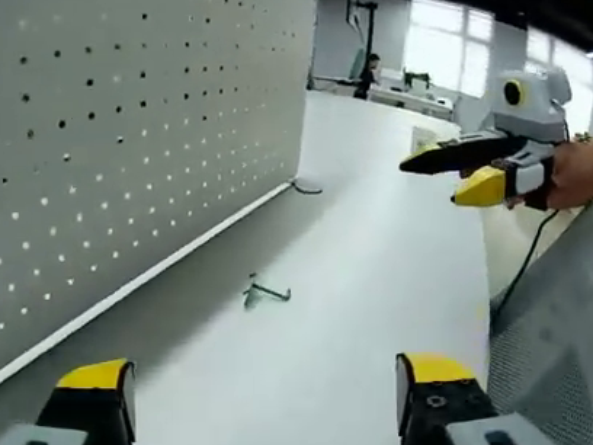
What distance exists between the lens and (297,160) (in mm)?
545

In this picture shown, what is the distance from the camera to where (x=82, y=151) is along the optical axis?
18.6cm

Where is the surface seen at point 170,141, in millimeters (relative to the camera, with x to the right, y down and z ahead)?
(-118, -77, 267)

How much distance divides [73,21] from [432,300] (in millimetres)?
424

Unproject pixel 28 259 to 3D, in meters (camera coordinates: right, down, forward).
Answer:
(-0.198, 0.029, 0.164)

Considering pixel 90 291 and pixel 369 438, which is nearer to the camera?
pixel 369 438

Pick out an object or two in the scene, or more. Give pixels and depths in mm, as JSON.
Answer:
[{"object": "long white counter", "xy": [346, 242], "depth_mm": 408}]

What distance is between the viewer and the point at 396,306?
0.309 metres

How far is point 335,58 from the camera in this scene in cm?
468.5

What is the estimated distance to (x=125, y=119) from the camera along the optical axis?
8.36 inches

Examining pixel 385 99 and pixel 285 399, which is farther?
pixel 385 99

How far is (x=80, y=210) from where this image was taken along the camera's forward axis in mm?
200

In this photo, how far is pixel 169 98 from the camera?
0.245 metres

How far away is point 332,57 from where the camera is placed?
4.687m

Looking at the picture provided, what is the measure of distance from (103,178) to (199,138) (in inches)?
4.63

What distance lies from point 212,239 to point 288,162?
0.205 metres

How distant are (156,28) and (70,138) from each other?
116mm

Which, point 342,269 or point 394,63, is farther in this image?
point 394,63
